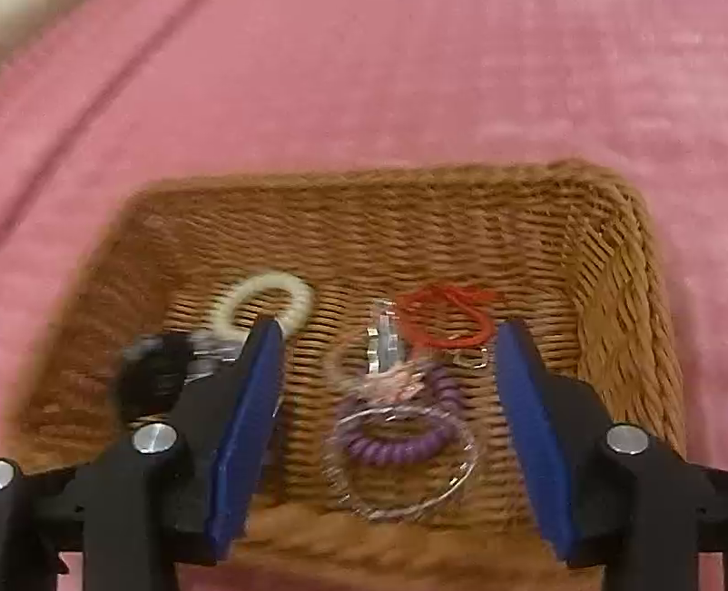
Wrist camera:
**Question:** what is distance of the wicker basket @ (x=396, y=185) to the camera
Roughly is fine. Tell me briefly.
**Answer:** Measured from the camera, the wicker basket @ (x=396, y=185) is 11 inches away.

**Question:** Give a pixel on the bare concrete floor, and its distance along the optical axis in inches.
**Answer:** No bare concrete floor in view, so I can't say.

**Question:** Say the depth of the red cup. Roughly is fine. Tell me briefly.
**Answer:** I'd need a view that shows the red cup, and this one doesn't.

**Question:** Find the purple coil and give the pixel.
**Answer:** (x=396, y=439)

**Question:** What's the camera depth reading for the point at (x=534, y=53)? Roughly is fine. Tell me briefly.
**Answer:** The distance from the camera to the point at (x=534, y=53) is 16 inches.

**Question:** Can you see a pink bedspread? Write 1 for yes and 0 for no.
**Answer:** 1

